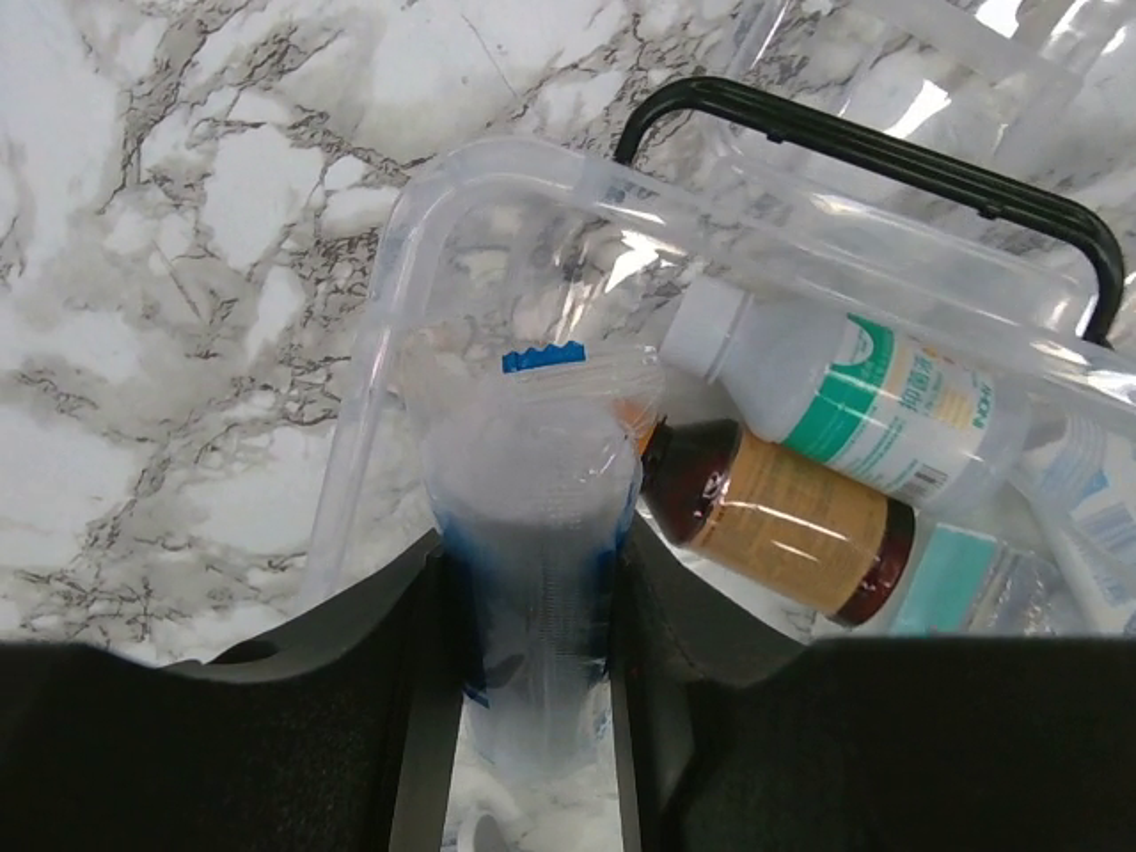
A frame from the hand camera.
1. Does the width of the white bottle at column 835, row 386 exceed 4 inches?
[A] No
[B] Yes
[A]
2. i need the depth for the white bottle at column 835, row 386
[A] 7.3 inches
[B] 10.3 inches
[A]
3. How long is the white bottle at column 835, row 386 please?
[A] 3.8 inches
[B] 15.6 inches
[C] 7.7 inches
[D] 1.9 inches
[A]
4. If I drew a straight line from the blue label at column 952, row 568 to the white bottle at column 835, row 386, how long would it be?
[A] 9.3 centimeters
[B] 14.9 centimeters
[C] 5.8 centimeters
[A]
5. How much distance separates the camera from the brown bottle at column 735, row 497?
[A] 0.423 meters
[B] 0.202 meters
[B]
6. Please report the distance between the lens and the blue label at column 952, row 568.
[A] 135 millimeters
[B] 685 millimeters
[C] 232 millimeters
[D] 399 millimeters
[C]
